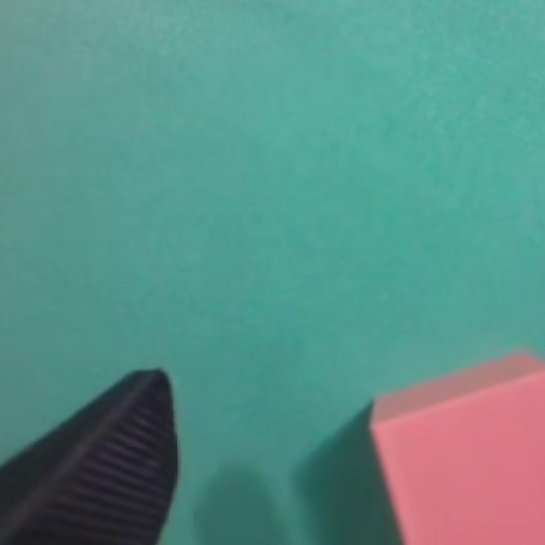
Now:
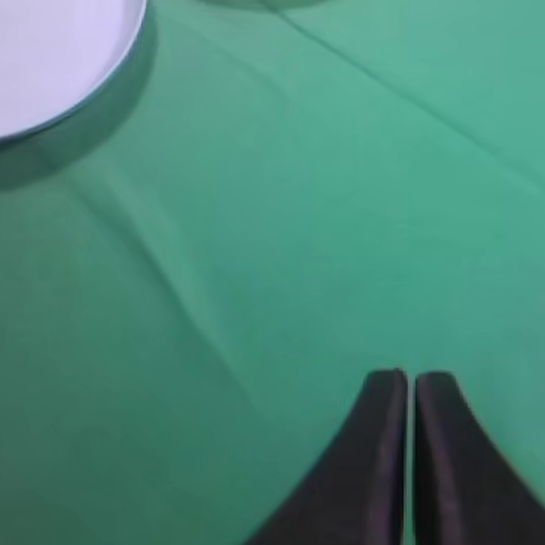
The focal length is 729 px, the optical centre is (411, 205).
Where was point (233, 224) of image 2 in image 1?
out of view
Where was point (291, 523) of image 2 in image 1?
on the gripper
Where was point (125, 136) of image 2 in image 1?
out of view
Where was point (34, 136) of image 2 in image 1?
out of view
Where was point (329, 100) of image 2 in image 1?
out of view
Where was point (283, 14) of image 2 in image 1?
out of view
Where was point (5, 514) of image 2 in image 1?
out of view
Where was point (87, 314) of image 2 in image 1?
out of view
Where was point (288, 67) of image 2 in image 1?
out of view
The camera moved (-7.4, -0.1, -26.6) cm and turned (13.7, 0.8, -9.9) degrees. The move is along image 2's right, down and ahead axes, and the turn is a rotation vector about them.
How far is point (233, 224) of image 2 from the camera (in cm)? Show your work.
Match in image 1: out of view, so can't triangulate
Depth ≈ 42.7 cm
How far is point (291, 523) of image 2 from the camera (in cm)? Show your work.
Match in image 1: it moves with the camera, so can't triangulate
Depth ≈ 7.3 cm
